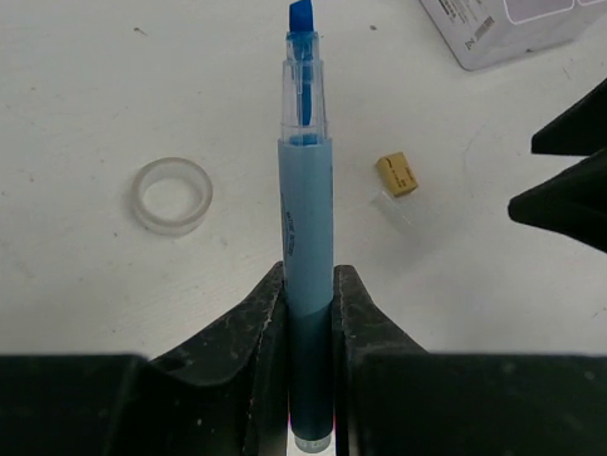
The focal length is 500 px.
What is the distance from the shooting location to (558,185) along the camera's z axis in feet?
0.76

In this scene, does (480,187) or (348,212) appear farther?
(480,187)

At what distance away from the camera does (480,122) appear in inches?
17.80

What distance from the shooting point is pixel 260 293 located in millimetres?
117

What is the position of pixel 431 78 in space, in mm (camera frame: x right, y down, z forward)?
(120, -140, 453)

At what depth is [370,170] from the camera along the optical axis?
39.9 centimetres

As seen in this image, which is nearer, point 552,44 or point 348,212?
point 348,212

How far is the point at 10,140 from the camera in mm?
327

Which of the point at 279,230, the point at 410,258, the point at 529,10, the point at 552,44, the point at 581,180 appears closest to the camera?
the point at 581,180

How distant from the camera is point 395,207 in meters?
0.39

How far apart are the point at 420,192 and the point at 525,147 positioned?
136 millimetres

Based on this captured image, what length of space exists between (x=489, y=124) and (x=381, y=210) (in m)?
0.15

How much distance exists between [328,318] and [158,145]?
0.28 m

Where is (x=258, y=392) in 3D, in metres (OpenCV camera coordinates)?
(-0.007, 0.027, 0.082)

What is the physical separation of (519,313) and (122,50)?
0.37 m

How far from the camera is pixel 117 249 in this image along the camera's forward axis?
1.059 ft

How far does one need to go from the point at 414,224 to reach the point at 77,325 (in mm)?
249

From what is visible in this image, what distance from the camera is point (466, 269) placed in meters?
0.39

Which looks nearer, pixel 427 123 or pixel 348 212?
pixel 348 212

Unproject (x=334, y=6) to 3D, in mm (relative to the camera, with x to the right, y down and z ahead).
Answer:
(29, -203, 447)

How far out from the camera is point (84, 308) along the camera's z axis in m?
0.31

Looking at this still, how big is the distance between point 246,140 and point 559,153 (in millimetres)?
217

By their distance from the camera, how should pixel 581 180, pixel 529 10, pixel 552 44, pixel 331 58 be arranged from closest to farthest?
pixel 581 180 < pixel 331 58 < pixel 529 10 < pixel 552 44
